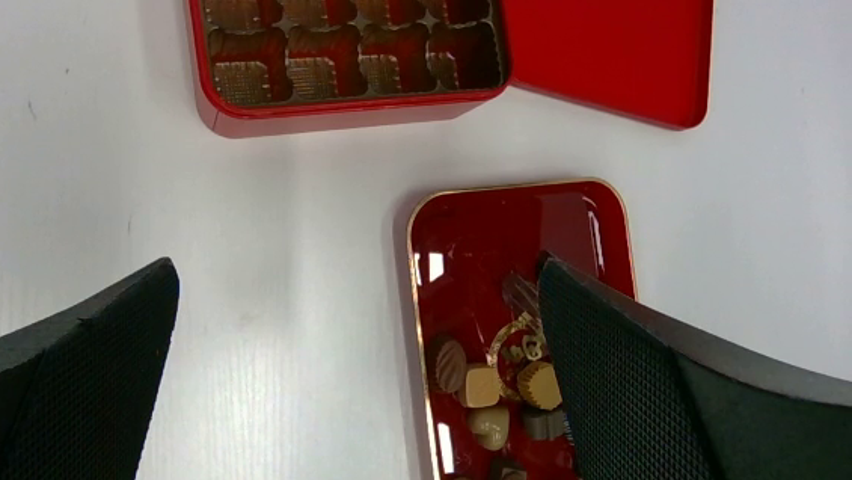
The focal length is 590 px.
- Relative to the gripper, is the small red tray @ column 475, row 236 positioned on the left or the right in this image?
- right
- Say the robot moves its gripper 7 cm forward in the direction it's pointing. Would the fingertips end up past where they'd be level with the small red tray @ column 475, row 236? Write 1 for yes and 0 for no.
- 0
